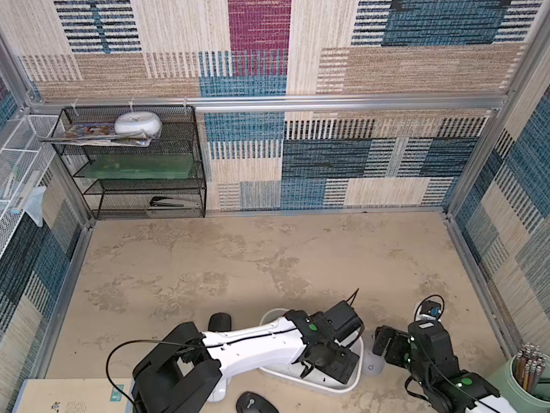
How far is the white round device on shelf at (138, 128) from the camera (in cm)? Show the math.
Opposite edges: (115, 128), (161, 128)
Real size ≈ 10.8 cm
Size in the image = 161 − 115 = 46 px
Focal length ≈ 380 px
Depth = focal length × real size ÷ size in the image = 380 × 10.8 ÷ 46 = 89.2 cm
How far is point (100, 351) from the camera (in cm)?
94.2
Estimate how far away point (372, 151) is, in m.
1.109
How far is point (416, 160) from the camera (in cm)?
113.6
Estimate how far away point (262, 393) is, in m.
0.876
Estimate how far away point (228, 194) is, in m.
1.218
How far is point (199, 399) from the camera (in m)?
0.479
